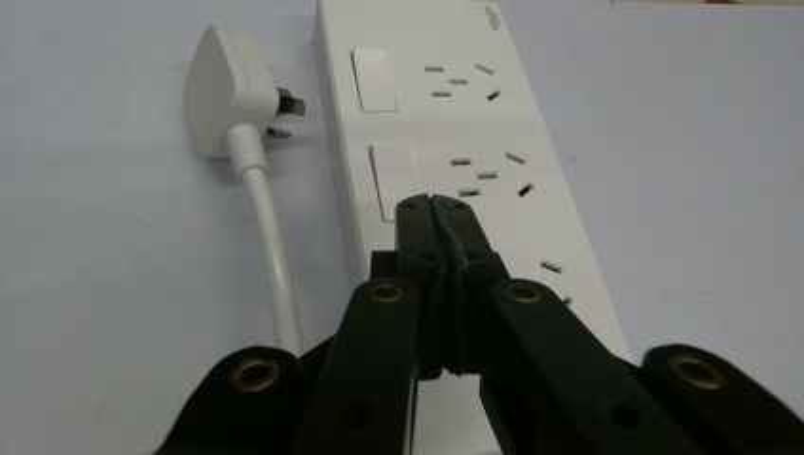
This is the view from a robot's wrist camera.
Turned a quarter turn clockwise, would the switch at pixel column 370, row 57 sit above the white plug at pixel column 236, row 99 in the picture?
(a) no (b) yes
a
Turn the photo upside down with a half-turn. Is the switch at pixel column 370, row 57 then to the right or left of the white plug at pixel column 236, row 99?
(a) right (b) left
b
